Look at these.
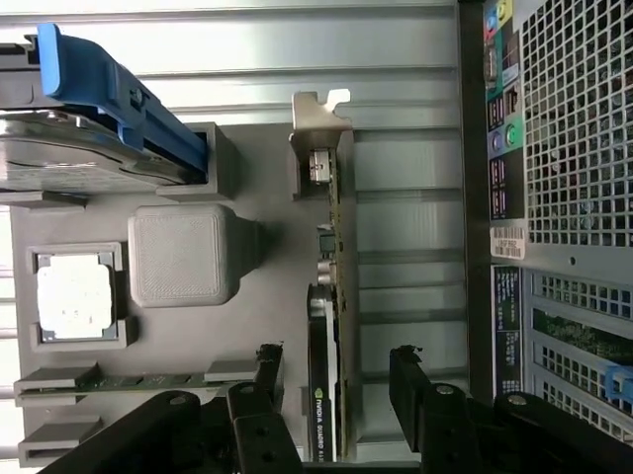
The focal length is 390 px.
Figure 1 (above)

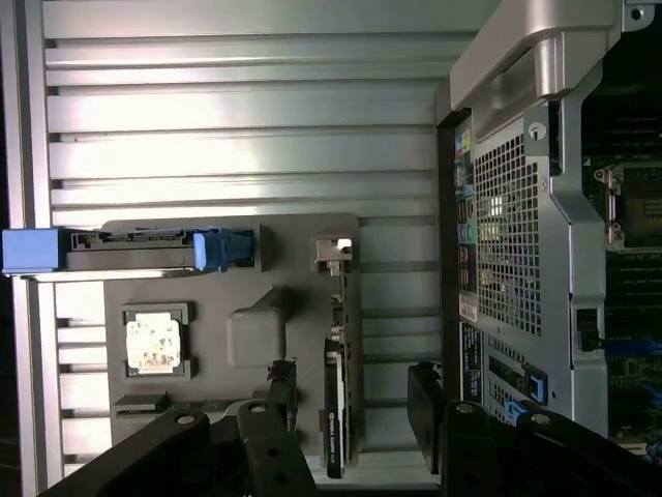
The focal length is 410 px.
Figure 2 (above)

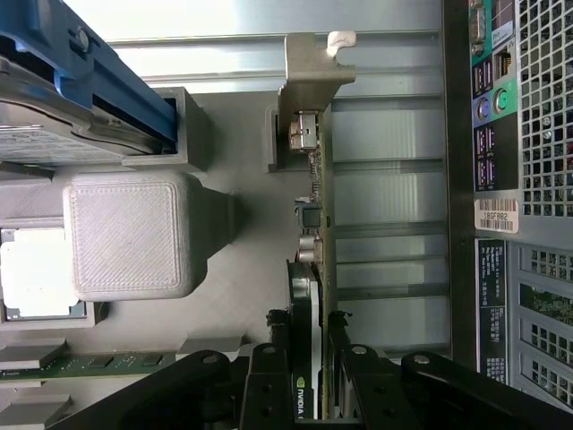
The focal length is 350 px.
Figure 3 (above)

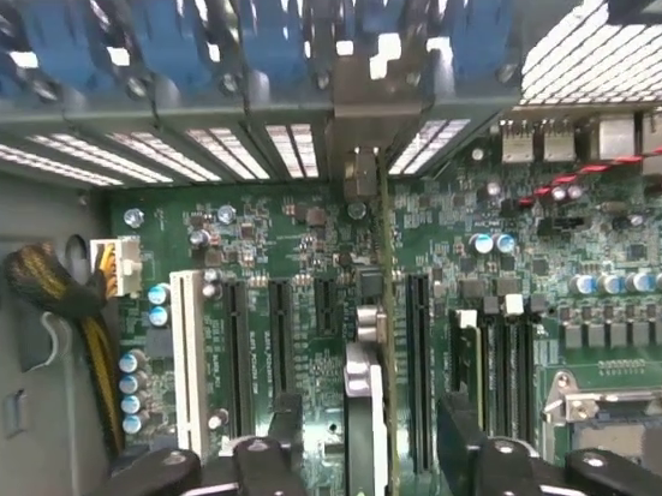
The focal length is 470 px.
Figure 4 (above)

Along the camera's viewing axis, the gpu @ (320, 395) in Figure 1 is 176 mm out.
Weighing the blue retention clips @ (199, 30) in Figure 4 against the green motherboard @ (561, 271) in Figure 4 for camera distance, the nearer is the blue retention clips.
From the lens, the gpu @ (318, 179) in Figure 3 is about 150 mm away.
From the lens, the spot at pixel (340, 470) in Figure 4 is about 213 mm away.
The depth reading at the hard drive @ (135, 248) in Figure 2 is 197 mm.
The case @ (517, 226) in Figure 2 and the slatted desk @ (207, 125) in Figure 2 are 263 mm apart.
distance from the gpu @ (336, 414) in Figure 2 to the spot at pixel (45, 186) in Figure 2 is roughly 314 mm
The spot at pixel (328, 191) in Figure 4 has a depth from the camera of 215 mm.
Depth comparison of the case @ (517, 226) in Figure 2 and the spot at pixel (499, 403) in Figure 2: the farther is the spot at pixel (499, 403) in Figure 2.
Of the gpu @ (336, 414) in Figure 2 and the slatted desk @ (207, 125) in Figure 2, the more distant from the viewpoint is the slatted desk.
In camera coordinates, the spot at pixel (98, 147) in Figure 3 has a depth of 145 mm.
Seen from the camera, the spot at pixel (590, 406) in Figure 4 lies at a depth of 209 mm.
